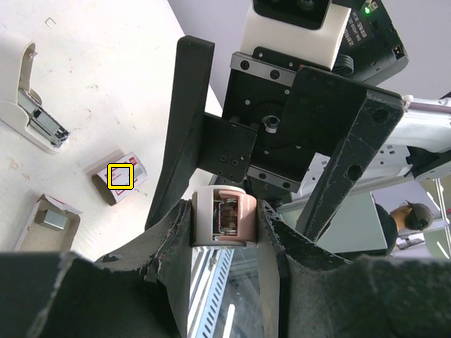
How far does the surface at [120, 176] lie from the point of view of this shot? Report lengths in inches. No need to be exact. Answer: Approximately 12 inches
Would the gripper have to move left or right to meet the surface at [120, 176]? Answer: Left
